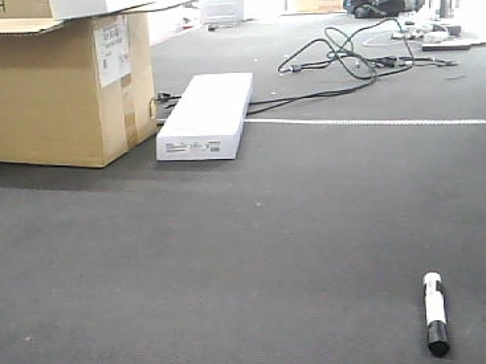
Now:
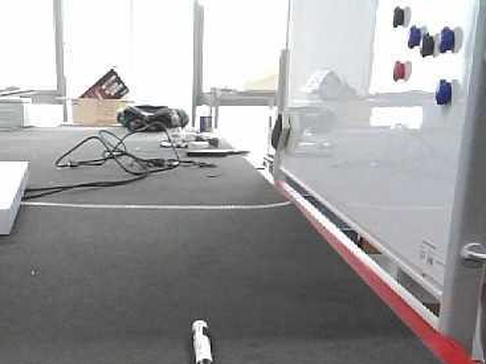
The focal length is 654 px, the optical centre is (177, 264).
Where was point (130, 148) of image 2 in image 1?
[357, 46]
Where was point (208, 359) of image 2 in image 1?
[441, 319]
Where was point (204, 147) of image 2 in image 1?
[443, 39]
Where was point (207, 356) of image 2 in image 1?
[439, 316]
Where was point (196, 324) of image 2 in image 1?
[428, 277]
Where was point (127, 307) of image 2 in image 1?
[354, 249]
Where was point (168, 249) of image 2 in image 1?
[399, 178]
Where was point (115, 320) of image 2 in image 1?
[342, 264]
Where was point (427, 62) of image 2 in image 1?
out of view
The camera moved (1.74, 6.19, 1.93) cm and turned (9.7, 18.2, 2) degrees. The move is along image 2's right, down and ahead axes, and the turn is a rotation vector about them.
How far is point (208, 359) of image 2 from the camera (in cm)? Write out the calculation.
Match in image 1: (441, 319)
Lens distortion: small
Corrected for the turn = (441, 319) rotated by (-9.7, -18.2, -2) degrees = (227, 420)
Parallax in y = 420 - 359 = 61 px
Pixels from centre = 420 - 264 = 156 px
Depth = (focal length · move down - pixels from centre · move ahead) / parallax = (654 · 6.19 - 156 · 1.93) / 61 = (4048.26 - 301.08) / 61 = 3747.18 / 61 = 61.4 cm
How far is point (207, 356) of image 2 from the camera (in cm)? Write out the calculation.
Match in image 1: (439, 316)
Lens distortion: small
Corrected for the turn = (439, 316) rotated by (-9.7, -18.2, -2) degrees = (225, 418)
Parallax in y = 418 - 356 = 62 px
Pixels from centre = 418 - 264 = 154 px
Depth = (focal length · move down - pixels from centre · move ahead) / parallax = (654 · 6.19 - 154 · 1.93) / 62 = (4048.26 - 297.22) / 62 = 3751.04 / 62 = 60.5 cm
